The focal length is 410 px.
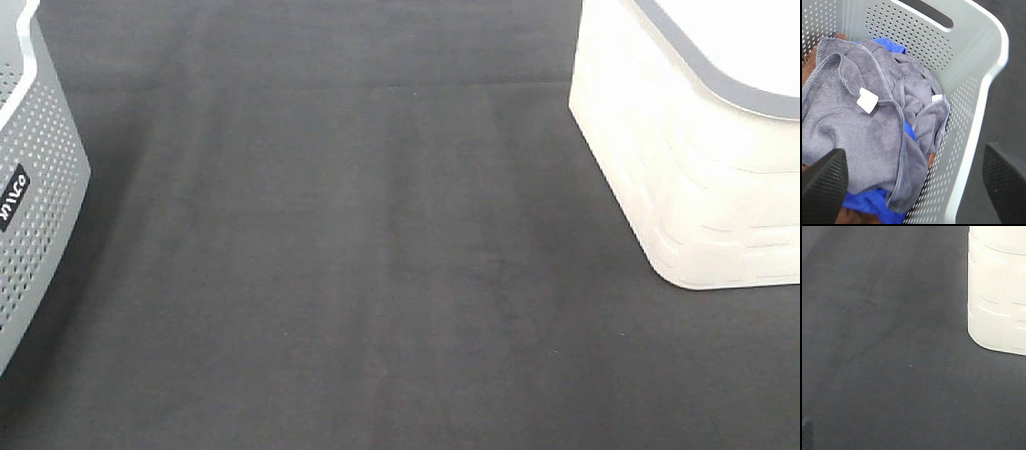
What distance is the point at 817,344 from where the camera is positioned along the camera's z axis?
46.2 centimetres

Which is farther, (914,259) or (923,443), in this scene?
(914,259)

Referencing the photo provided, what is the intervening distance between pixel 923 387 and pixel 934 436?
0.056 m

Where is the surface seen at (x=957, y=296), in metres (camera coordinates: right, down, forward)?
(0.055, -0.052, 0.508)

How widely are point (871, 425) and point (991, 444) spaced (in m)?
0.116

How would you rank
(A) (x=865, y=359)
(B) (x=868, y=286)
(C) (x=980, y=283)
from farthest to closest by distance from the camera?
(B) (x=868, y=286) → (A) (x=865, y=359) → (C) (x=980, y=283)

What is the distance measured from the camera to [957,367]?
437mm

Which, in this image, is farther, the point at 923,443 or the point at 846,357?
the point at 846,357

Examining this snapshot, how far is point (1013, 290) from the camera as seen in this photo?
1.195 feet

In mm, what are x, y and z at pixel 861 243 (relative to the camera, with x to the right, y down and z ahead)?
(-74, -134, 580)

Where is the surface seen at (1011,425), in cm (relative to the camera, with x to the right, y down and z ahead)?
(9.4, 8.4, 39.0)

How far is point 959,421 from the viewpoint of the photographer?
39.4 centimetres

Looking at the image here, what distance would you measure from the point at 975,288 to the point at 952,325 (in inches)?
3.90

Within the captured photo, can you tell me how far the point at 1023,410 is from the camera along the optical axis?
15.79 inches

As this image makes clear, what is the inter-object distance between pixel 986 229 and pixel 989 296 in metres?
0.075

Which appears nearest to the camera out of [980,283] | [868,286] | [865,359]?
[980,283]

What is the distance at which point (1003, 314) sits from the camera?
15.50 inches

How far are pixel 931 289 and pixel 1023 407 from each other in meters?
0.193

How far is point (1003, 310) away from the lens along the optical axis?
0.388m

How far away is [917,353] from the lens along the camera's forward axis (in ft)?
1.478

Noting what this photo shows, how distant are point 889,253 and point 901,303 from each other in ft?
0.331

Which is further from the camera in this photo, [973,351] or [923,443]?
[973,351]

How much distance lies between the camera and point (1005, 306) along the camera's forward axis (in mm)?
384
